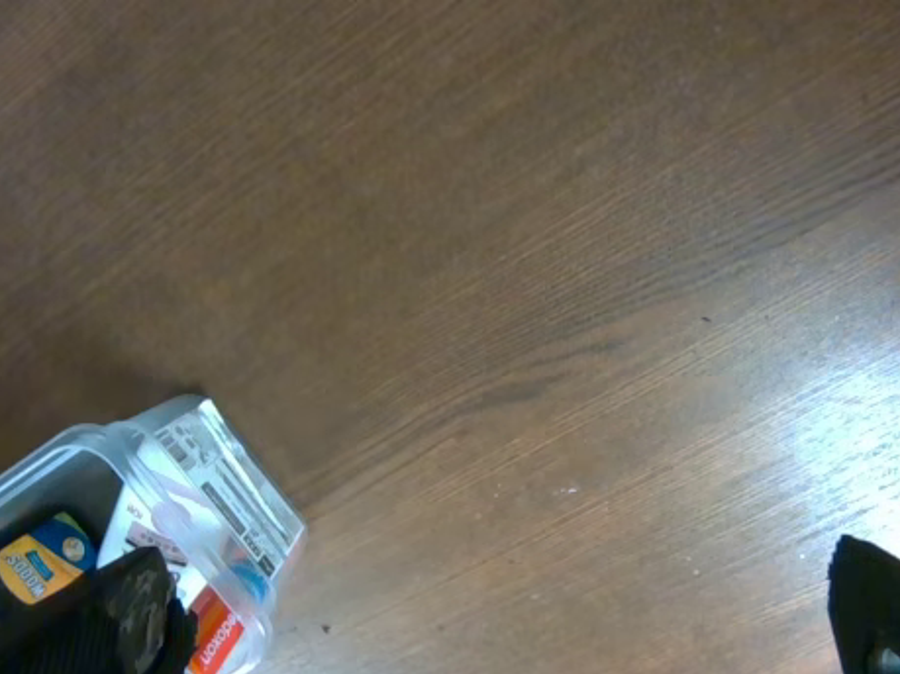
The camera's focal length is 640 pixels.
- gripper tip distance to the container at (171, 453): 25.1 centimetres
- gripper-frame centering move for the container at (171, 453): 14.6 centimetres left, 9.8 centimetres down
